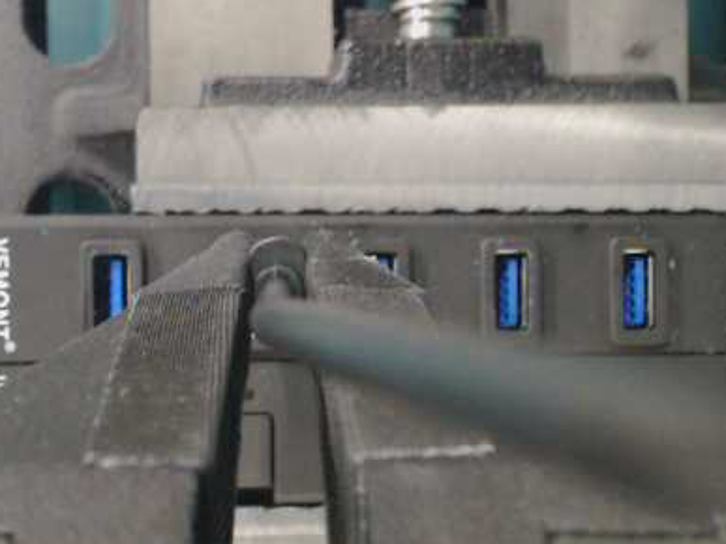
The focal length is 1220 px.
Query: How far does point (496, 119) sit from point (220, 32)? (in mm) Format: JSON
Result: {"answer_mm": 53}
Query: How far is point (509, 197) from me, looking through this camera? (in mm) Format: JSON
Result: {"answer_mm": 195}
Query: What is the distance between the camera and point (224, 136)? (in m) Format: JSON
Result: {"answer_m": 0.189}
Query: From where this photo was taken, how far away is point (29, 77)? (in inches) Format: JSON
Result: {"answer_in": 9.0}
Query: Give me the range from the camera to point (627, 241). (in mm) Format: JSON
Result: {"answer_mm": 196}
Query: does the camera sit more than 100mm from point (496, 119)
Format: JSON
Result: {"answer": true}
